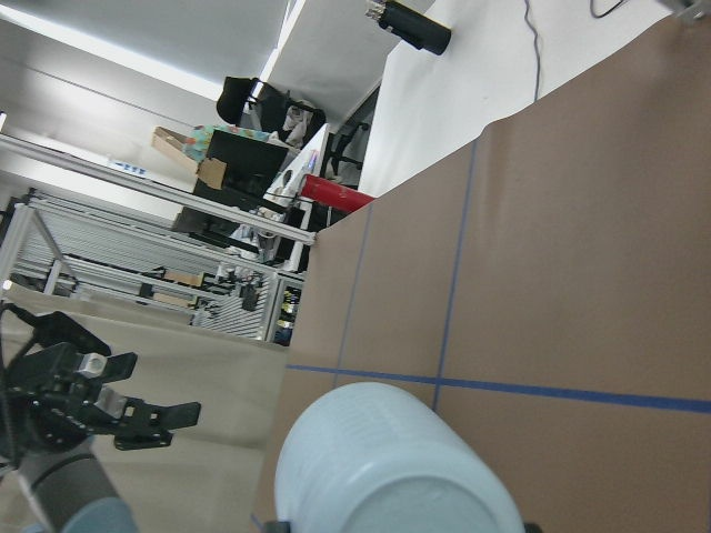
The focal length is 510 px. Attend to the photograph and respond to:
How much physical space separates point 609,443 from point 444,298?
358mm

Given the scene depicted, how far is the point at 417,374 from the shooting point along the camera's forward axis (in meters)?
0.81

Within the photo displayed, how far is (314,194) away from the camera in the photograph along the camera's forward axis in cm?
138.5

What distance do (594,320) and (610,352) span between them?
40 millimetres

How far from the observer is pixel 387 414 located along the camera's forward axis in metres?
0.16

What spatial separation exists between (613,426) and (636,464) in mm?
39

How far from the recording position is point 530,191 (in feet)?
2.24

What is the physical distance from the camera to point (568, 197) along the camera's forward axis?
615 mm

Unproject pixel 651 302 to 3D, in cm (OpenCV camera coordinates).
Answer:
(27.3, 3.5, 47.5)

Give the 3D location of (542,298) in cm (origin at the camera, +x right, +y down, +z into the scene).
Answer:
(22.0, 3.9, 60.7)

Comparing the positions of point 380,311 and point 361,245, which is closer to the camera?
point 380,311

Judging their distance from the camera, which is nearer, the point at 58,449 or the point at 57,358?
the point at 57,358

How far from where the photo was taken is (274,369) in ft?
6.62

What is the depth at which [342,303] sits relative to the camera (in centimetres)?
120.4

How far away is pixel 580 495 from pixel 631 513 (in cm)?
5.6

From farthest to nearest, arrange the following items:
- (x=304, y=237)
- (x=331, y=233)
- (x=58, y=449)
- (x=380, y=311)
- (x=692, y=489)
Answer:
(x=304, y=237), (x=331, y=233), (x=380, y=311), (x=58, y=449), (x=692, y=489)

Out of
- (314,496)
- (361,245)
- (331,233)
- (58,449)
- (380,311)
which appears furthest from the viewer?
(331,233)

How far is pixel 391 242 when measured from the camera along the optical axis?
1043mm

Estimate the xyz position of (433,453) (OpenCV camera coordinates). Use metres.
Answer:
(0.021, 0.053, 0.143)

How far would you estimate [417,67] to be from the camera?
146.9 centimetres

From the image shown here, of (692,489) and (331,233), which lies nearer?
(692,489)

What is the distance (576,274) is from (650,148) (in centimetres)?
15.0

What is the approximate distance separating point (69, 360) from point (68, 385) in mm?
22
